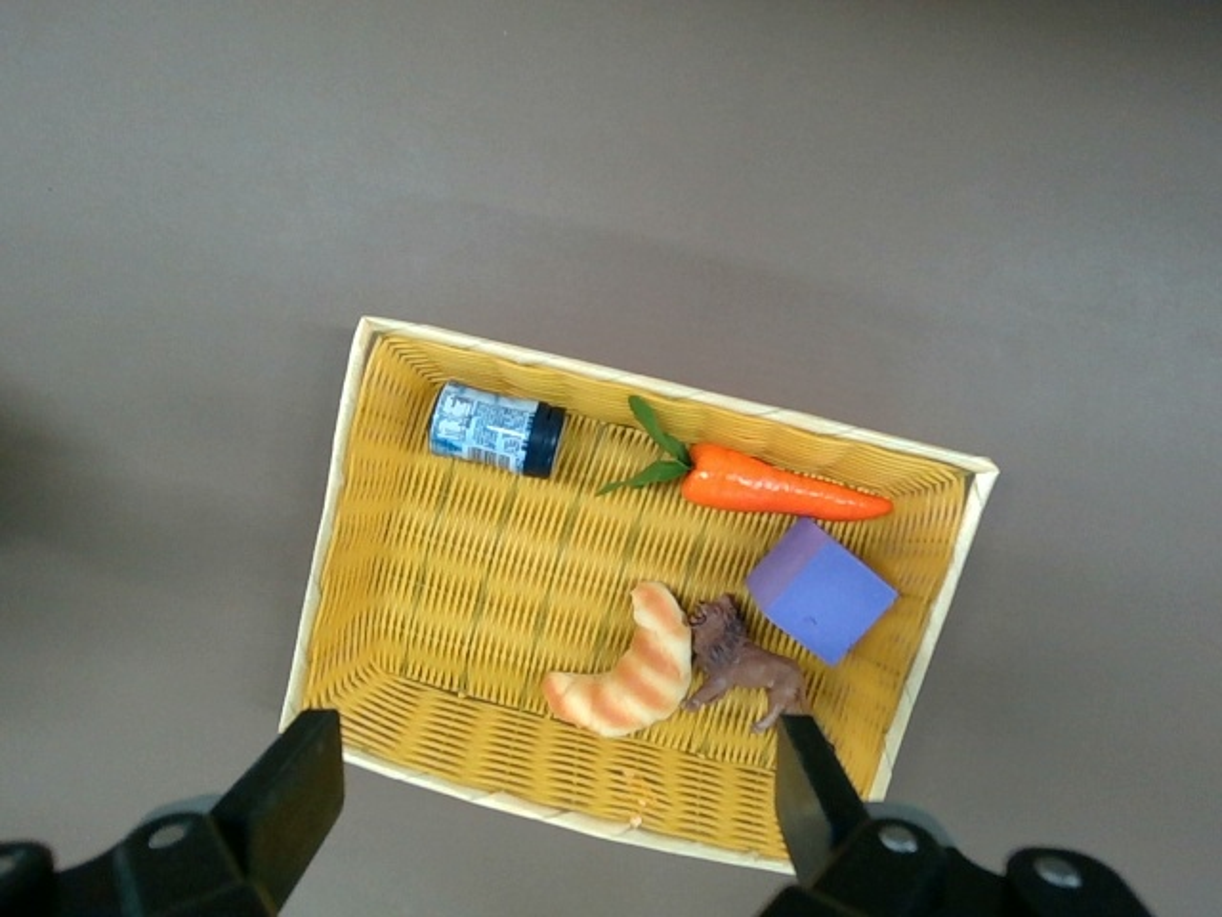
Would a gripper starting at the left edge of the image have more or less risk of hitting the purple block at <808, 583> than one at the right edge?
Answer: Less.
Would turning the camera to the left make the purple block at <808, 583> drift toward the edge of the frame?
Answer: Yes.
